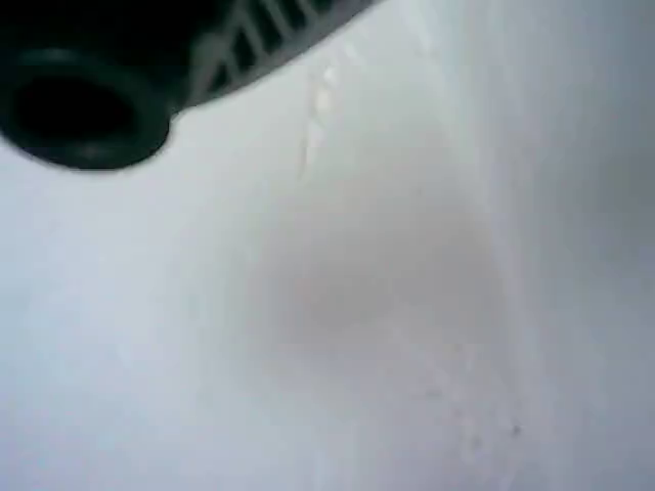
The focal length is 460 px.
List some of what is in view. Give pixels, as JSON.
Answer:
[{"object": "black sleeve", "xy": [87, 118]}]

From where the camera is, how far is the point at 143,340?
0.24 metres

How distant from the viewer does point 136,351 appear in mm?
237
